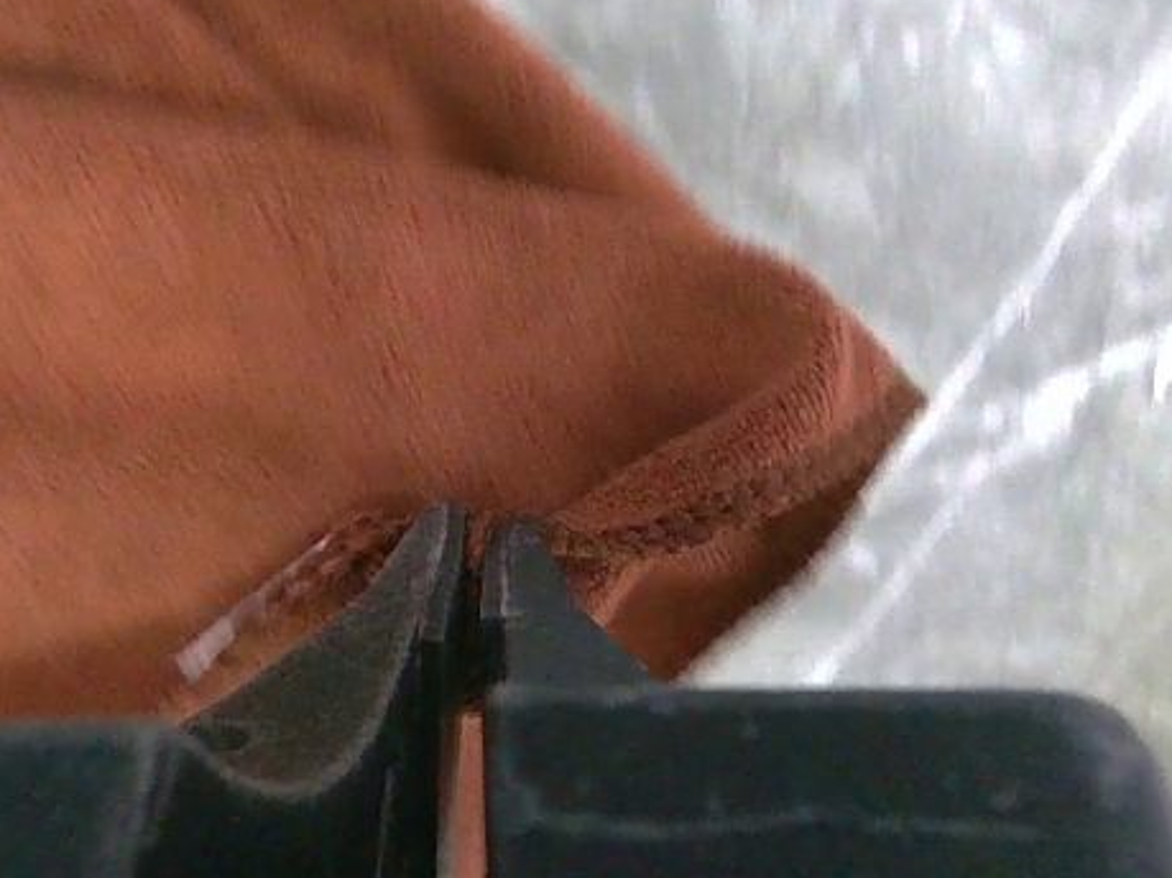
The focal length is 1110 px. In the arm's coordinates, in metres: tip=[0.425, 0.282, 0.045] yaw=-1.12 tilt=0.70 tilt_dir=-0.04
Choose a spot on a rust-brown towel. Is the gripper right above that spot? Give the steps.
Rust-brown towel: pixel (42, 243)
Where the gripper would land: (411, 465)
Offset right in the picture ≈ -0.050 m
Offset up in the picture ≈ 0.041 m
Picture right, in the arm's axes = (cos(yaw), sin(yaw)) = (cos(-1.12), sin(-1.12)) = (0.436, -0.900)
Picture up, in the arm's axes = (-sin(yaw), cos(yaw)) = (0.900, 0.436)
Move = offset right · picture right + offset up · picture up = -0.050 · (0.436, -0.900) + 0.041 · (0.900, 0.436) = (0.015, 0.063) m
Goal = tip + move = (0.425, 0.282) + (0.015, 0.063) = (0.440, 0.345) m
Distance to move = √(0.015² + 0.063²) = 0.065 m
Lined up (within 0.02 m)? 0.065 ≥ 0.02, so no
